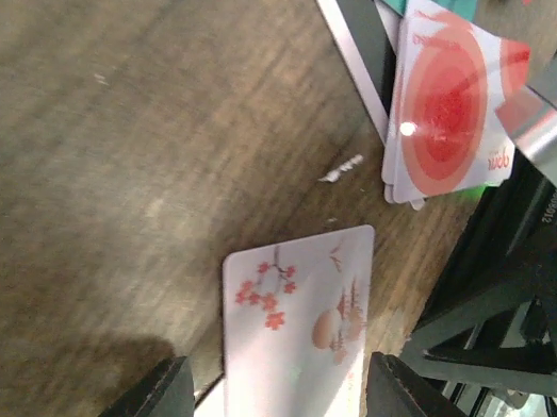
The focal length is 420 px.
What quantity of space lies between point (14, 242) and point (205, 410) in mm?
60

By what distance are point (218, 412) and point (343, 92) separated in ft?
0.295

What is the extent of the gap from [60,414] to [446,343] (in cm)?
15.5

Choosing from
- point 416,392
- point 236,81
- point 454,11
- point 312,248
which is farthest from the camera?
point 454,11

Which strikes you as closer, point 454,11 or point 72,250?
point 72,250

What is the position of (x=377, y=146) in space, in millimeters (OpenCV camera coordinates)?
(30, -19, 126)

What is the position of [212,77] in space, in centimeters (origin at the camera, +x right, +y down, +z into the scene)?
(-1.4, -2.7, 8.8)

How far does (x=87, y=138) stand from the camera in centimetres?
7.5

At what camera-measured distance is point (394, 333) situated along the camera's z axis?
0.151 m

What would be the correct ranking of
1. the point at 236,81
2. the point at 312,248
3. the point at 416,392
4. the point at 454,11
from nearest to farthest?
the point at 416,392
the point at 236,81
the point at 312,248
the point at 454,11

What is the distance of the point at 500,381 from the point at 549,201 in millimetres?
97

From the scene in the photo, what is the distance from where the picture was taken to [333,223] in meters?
0.120

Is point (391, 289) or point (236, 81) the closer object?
point (236, 81)

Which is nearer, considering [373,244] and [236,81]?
[236,81]

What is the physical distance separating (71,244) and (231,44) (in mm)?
52

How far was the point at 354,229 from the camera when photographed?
0.126 m

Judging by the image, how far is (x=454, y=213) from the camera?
0.163 metres

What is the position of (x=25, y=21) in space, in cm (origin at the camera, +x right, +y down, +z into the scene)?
(-4.0, -2.9, 6.6)

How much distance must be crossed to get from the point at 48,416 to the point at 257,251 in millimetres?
55

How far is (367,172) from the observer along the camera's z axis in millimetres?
126

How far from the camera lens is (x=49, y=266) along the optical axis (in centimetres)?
7.4

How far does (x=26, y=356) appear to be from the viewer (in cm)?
7.4

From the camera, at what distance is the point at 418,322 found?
6.38 inches
